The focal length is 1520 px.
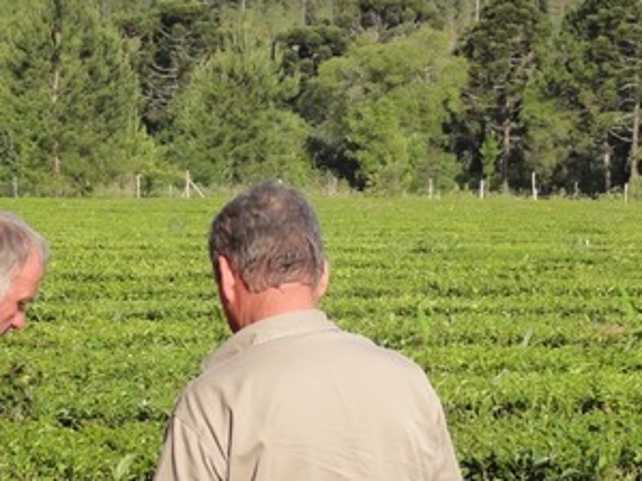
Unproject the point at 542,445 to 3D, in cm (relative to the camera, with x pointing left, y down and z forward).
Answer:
(-142, 132, 974)

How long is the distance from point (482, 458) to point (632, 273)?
1456 centimetres

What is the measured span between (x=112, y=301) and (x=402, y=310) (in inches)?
141

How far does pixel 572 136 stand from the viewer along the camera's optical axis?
265 feet

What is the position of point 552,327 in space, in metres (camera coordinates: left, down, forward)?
(-2.51, 0.95, 16.53)

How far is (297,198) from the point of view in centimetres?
336

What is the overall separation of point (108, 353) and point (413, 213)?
27.4 metres

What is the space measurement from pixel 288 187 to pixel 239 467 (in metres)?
0.63

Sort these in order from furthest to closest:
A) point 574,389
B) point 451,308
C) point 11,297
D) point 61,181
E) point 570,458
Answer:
1. point 61,181
2. point 451,308
3. point 574,389
4. point 570,458
5. point 11,297

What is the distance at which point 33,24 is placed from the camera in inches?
2305

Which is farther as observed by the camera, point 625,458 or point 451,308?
point 451,308

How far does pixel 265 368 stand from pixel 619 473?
7.13 m

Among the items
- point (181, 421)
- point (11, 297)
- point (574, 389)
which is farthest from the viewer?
point (574, 389)

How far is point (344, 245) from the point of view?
92.7 ft

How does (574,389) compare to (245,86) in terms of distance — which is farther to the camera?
(245,86)

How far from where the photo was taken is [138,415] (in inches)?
428

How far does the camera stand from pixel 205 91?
208ft

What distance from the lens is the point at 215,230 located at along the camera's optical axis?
3.35 m

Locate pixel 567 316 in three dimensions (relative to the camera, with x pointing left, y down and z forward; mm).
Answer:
(-2926, 908, 18113)

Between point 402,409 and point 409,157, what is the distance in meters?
74.9

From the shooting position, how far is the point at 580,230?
112 ft

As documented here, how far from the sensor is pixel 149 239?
29.1m

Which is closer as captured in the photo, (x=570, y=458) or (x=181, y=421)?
(x=181, y=421)
